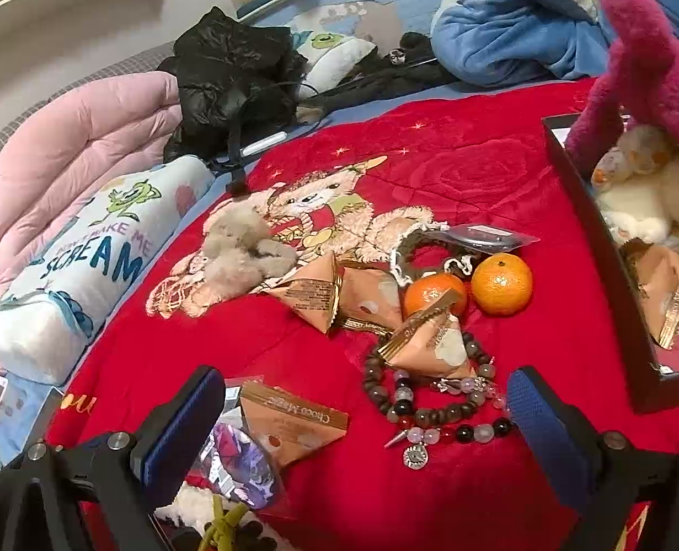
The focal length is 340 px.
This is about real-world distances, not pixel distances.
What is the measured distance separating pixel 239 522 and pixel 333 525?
0.05 m

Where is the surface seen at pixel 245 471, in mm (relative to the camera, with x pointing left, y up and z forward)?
(52, -104, 154)

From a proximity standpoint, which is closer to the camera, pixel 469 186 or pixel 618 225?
pixel 618 225

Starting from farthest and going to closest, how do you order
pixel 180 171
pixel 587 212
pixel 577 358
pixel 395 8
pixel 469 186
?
1. pixel 395 8
2. pixel 180 171
3. pixel 469 186
4. pixel 587 212
5. pixel 577 358

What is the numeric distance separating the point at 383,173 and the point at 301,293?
254 millimetres

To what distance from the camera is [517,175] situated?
0.30m

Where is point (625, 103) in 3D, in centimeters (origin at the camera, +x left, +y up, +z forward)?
(-16.1, 9.8, 12.2)

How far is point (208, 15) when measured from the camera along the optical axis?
1026 millimetres

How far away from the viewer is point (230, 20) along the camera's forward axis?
3.280ft

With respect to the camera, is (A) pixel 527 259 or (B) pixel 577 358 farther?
(A) pixel 527 259

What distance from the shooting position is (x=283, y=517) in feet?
0.47

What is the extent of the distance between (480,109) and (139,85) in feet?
3.23

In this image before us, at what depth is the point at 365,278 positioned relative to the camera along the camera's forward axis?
216 millimetres

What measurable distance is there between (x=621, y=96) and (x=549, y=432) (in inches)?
7.24

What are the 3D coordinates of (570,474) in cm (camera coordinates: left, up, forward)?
(-5.4, -4.9, 5.7)

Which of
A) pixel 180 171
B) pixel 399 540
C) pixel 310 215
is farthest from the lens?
pixel 180 171

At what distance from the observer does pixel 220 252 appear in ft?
1.00

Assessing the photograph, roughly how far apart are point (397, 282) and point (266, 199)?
32.6cm

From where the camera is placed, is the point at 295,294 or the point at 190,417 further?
the point at 295,294

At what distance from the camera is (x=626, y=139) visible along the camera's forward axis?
0.13m

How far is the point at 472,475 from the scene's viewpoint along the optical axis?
0.13 m

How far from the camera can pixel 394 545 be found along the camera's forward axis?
116 millimetres

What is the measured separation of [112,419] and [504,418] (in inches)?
12.61
